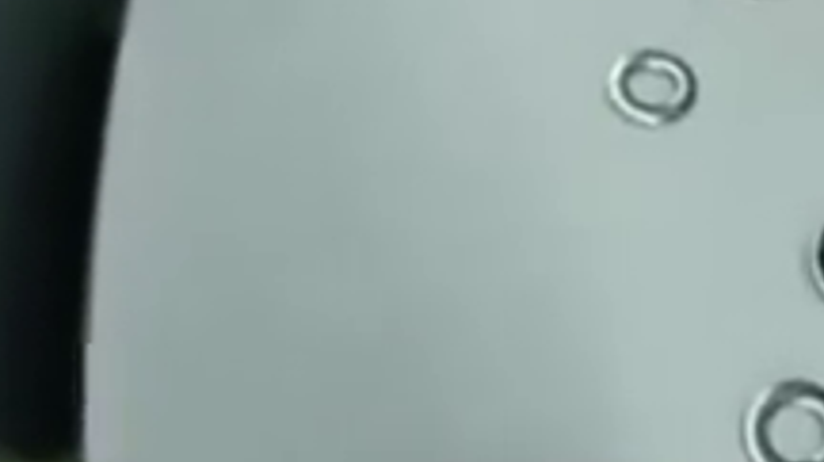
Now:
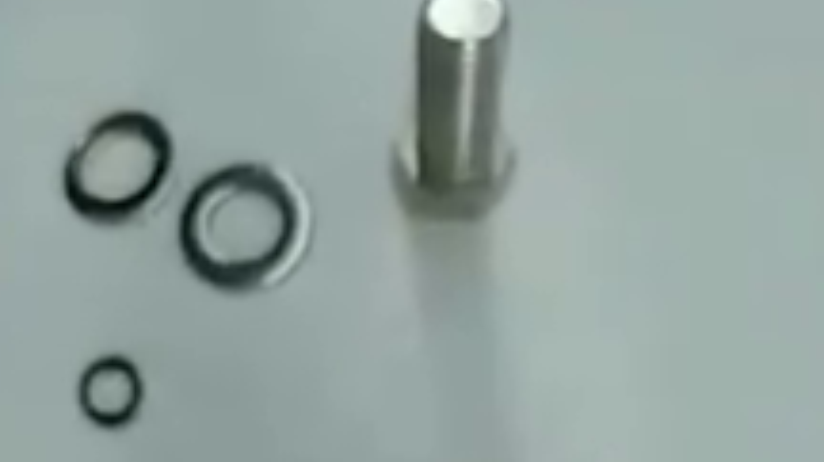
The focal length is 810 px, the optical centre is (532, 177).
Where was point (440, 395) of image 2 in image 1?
out of view
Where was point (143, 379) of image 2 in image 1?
[681, 79]
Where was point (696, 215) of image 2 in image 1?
out of view
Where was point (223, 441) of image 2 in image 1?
[792, 128]
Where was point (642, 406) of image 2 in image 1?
out of view
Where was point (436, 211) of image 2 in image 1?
out of view
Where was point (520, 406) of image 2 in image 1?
out of view
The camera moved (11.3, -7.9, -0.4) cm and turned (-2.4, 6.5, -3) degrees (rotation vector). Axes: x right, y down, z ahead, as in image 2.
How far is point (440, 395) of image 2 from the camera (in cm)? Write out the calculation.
In image 1: out of view, so can't triangulate
Depth: about 19.2 cm
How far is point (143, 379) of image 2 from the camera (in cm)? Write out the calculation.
In image 1: (681, 79)
Lens distortion: too large to triangulate
Depth: about 18.3 cm
